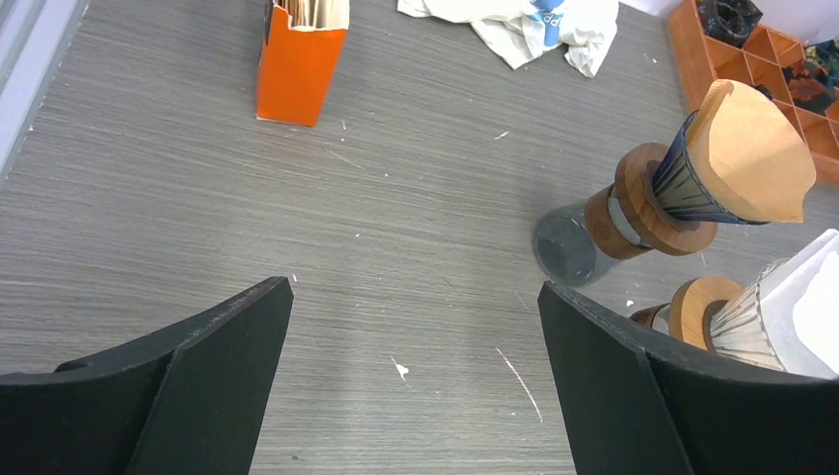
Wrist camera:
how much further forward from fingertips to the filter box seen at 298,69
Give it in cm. approximately 24.6 centimetres
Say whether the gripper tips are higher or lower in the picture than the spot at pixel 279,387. higher
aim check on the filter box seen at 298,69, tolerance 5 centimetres no
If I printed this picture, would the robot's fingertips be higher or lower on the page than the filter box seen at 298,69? lower
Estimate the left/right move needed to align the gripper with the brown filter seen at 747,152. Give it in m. right: 0.215 metres
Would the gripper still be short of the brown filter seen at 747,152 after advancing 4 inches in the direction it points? yes
